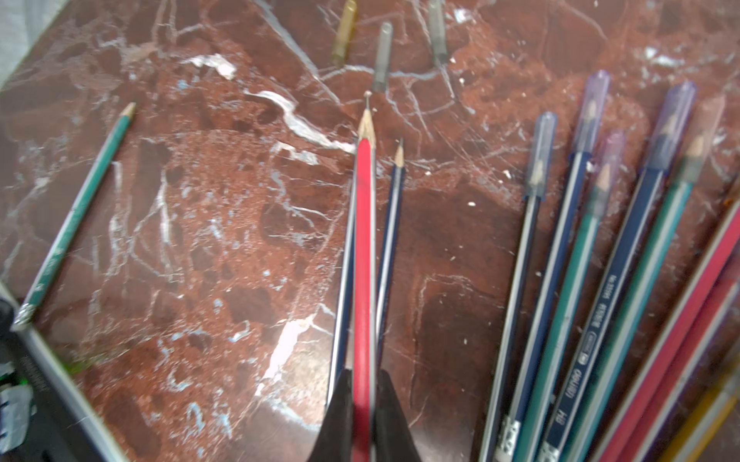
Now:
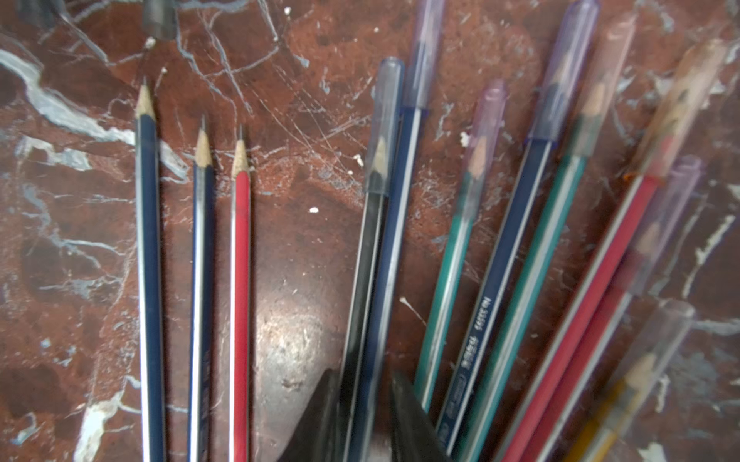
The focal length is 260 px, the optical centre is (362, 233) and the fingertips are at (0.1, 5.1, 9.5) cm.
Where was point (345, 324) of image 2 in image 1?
[491, 286]
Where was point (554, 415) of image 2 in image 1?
[672, 381]
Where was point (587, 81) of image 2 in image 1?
[688, 135]
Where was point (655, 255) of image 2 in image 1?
out of view
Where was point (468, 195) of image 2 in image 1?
[598, 201]
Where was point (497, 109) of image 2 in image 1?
[617, 148]
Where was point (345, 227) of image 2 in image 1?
[495, 217]
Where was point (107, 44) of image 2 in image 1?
[340, 93]
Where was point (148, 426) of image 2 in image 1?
[337, 341]
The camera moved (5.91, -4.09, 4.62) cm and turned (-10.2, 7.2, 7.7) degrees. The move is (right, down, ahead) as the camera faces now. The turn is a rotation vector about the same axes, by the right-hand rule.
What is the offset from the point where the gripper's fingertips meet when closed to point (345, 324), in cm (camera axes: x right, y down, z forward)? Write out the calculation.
Same point in image 1: (491, 286)
Lens distortion: small
Corrected for the turn = (491, 286) rotated by (10.2, -7.2, -7.7) degrees = (453, 223)
Disparity in x = 453 - 345 = 108 px
Pixels from centre = 453 - 362 = 91 px
Depth = (focal length × move right - pixels from centre × move ahead) / disparity = (260 × 5.91 - 91 × 4.62) / 108 = (1536.6 - 420.42) / 108 = 1116.18 / 108 = 10.3 cm
Right of the camera ≈ -0.7 cm
Down from the camera ≈ 3.4 cm
Offset = (right, down, depth) - fingertips = (-0.7, 3.4, 10.3) - (0.1, 5.1, 9.5) = (-0.8, -1.7, 0.8) cm
Between the fingers? no
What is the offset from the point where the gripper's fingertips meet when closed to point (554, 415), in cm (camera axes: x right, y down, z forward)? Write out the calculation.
Same point in image 1: (672, 381)
Lens distortion: small
Corrected for the turn = (672, 381) rotated by (10.2, -7.2, -7.7) degrees = (598, 279)
Disparity in y = 279 - 415 = -136 px
Pixels from centre = 279 - 233 = 46 px
Depth = (focal length × move down - pixels from centre × move ahead) / disparity = (260 × (-4.09) - 46 × 4.62) / (-136) = (-1063.4 - 212.52) / (-136) = -1275.92 / (-136) = 9.4 cm
Right of the camera ≈ 7.0 cm
Down from the camera ≈ 6.1 cm
Offset = (right, down, depth) - fingertips = (7.0, 6.1, 9.4) - (0.1, 5.1, 9.5) = (6.9, 1.0, -0.1) cm
Between the fingers? no
